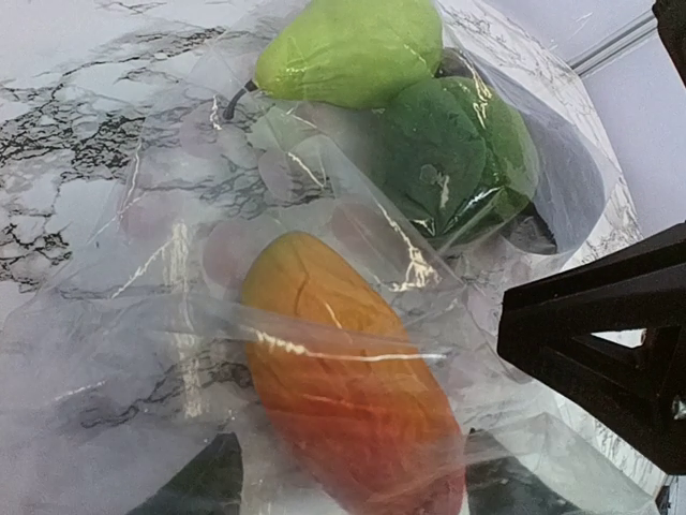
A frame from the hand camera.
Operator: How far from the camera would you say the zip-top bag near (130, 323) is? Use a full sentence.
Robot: Along the camera's viewing axis, the zip-top bag near (130, 323) is 105 millimeters out.
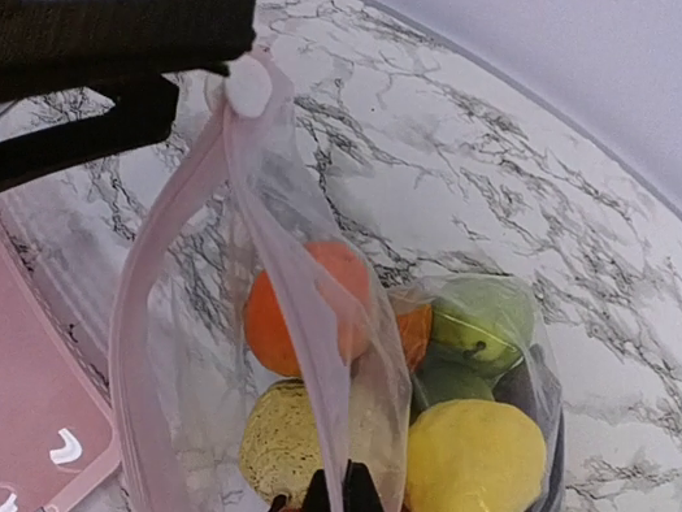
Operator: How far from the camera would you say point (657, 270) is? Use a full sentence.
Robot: Along the camera's viewing axis, point (657, 270) is 385 millimeters out.
